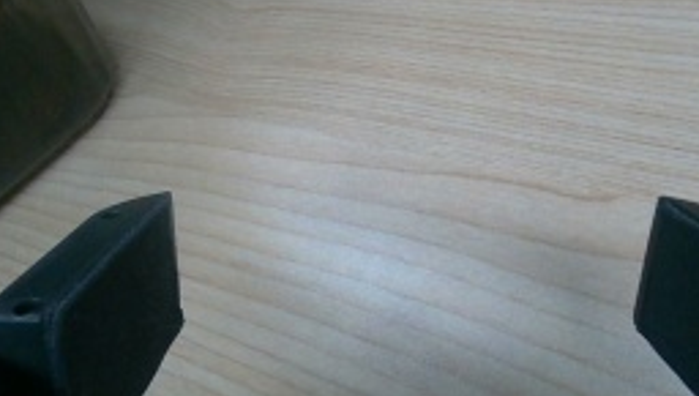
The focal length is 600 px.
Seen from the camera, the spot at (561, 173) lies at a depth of 156 mm.
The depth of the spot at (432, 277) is 147 mm.
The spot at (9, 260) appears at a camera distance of 176 mm.
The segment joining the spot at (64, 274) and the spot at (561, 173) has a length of 125 mm.
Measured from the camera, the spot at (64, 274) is 70 mm away.
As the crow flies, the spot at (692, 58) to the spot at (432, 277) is 100 mm.
